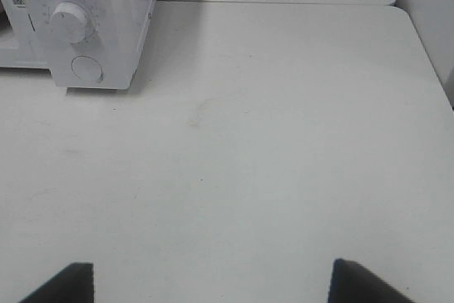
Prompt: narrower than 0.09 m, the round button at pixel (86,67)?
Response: yes

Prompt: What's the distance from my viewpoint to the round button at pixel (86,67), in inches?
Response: 19 in

